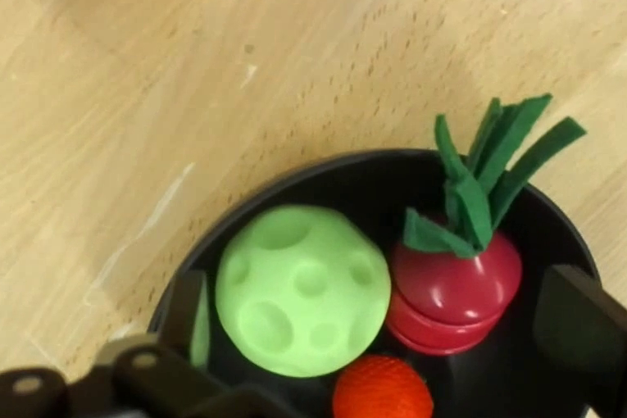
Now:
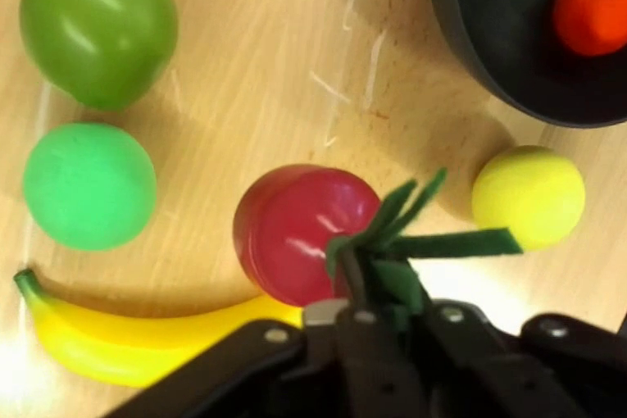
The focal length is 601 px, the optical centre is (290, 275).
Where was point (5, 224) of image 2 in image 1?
out of view
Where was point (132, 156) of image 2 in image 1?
out of view
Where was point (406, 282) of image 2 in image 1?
moved
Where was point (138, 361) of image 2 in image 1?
out of view
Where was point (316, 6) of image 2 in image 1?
[54, 269]
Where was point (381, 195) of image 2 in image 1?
out of view
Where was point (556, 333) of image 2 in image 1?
on the gripper
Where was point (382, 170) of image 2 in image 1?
out of view
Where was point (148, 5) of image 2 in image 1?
out of view
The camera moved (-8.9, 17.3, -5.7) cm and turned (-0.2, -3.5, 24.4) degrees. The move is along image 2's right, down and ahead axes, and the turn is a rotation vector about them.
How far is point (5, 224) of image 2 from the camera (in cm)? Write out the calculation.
Match in image 1: out of view, so can't triangulate
Depth ≈ 30.9 cm
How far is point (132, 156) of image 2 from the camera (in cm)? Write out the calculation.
Match in image 1: out of view, so can't triangulate
Depth ≈ 27.3 cm
